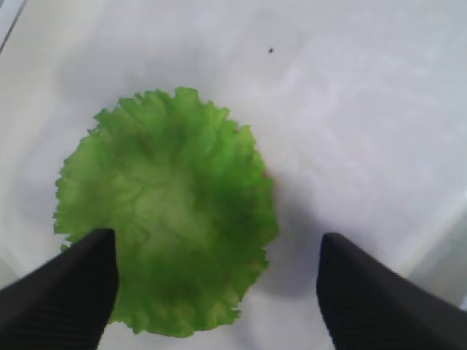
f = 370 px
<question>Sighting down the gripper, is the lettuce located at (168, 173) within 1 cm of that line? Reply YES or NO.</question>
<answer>NO</answer>
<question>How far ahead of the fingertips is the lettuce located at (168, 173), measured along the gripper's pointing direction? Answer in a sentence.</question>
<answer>The gripper's remaining advance to be level with the lettuce located at (168, 173) is 0.063 m.</answer>
